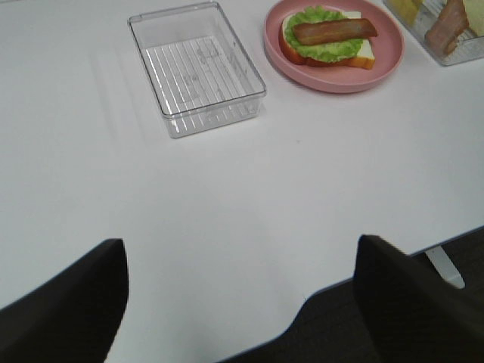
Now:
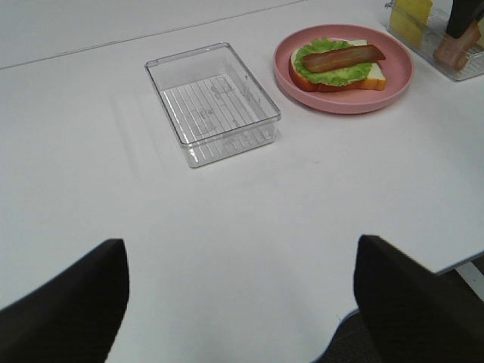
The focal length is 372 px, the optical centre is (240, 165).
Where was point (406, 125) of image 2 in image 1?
[389, 109]
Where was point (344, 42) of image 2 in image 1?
[338, 13]
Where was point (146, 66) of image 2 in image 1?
[129, 21]
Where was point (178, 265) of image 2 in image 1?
[155, 238]
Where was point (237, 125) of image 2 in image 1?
[221, 95]
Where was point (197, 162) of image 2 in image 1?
[178, 133]
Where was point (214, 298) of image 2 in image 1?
[188, 272]
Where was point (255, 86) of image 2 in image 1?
[243, 56]
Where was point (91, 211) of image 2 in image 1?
[67, 176]
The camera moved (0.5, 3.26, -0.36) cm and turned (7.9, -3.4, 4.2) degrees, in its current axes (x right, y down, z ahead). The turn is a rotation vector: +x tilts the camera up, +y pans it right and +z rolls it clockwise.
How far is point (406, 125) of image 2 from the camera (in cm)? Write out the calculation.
Same point in image 1: (389, 109)
Lens distortion: small
Without the rotation = (389, 109) rotated by (-7.9, 3.4, -4.2) degrees = (410, 148)
Shift in y = 148 − 125 = 23 px
Pixels from centre = 148 − 165 = -17 px
Depth = (focal length × move down − pixels from centre × move ahead) ÷ shift = (372 × 3.26 − (-17) × (-0.36)) ÷ 23 = (1212.72 − 6.12) ÷ 23 = 1206.6 ÷ 23 = 52.5 cm
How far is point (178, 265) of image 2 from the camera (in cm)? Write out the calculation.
Same point in image 1: (155, 238)
Lens distortion: small
Without the rotation = (155, 238) rotated by (-7.9, 3.4, -4.2) degrees = (183, 297)
Shift in y = 297 − 265 = 32 px
Pixels from centre = 297 − 165 = 132 px
Depth = (focal length × move down − pixels from centre × move ahead) ÷ shift = (372 × 3.26 − 132 × (-0.36)) ÷ 32 = (1212.72 − (-47.52)) ÷ 32 = 1260.24 ÷ 32 = 39.4 cm
